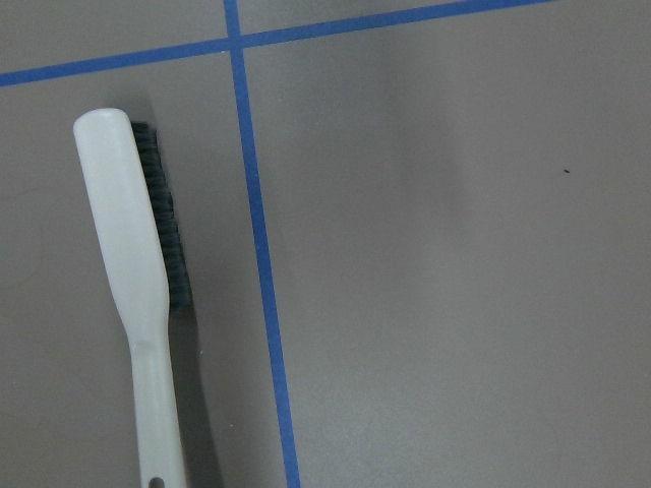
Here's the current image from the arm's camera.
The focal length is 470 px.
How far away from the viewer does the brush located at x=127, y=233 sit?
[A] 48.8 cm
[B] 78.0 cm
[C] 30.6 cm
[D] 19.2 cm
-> [C]
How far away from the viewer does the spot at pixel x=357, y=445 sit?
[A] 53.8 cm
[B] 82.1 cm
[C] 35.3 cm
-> [C]
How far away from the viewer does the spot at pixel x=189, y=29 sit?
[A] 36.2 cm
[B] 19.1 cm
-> [A]
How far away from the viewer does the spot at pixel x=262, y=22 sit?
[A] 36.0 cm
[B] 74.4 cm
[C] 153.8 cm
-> [A]
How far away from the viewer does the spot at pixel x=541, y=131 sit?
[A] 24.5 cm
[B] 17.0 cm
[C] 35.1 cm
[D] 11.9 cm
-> [C]
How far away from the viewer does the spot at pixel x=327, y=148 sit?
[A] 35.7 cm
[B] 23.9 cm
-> [A]
